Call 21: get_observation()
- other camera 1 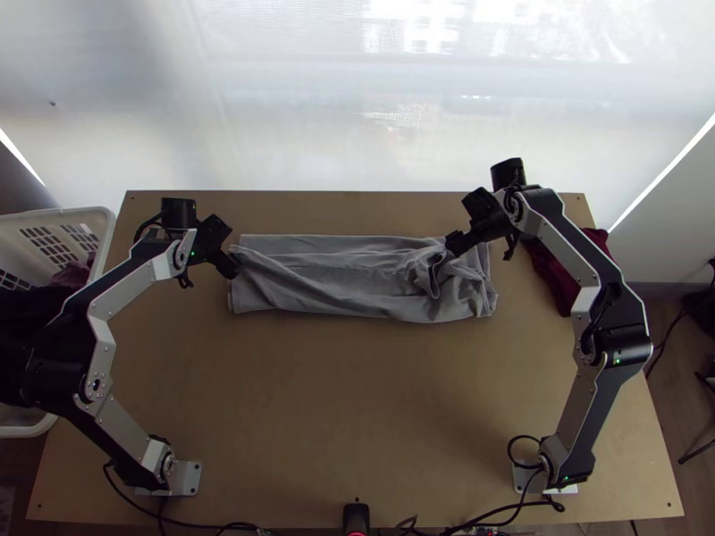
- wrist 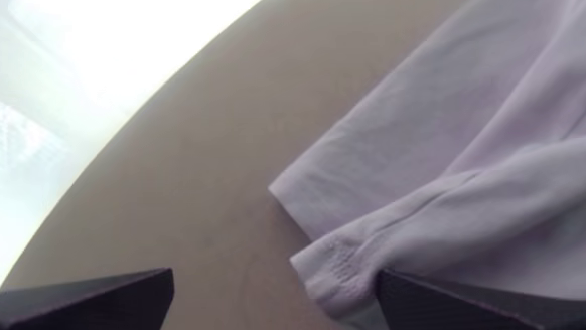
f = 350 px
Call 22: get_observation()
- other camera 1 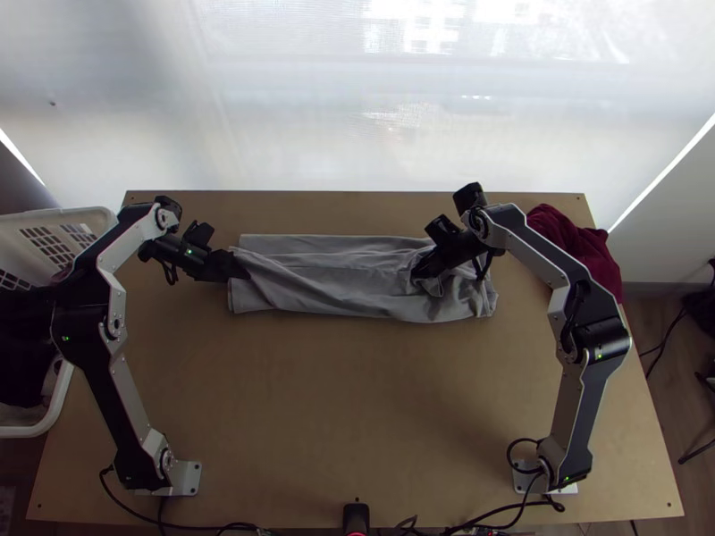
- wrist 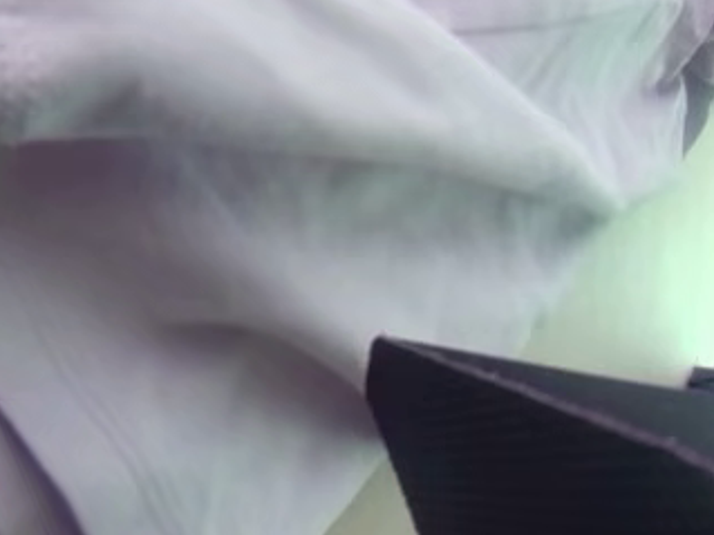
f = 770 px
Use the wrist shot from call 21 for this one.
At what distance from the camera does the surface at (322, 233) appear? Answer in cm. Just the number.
16
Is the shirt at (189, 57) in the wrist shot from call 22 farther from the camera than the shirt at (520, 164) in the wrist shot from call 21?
no
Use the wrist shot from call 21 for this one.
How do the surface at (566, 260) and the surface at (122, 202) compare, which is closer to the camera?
surface at (566, 260)
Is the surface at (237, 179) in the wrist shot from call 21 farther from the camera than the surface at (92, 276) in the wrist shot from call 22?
yes
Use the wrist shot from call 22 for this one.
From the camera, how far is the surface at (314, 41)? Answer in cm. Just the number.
11
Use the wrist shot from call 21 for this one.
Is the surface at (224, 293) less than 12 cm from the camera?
no
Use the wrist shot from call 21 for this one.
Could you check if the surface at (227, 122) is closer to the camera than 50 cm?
yes
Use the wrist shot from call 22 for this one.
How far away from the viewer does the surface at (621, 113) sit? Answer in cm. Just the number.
31
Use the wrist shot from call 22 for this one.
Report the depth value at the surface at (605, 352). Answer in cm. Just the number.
42
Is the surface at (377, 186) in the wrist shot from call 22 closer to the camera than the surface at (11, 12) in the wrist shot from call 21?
yes
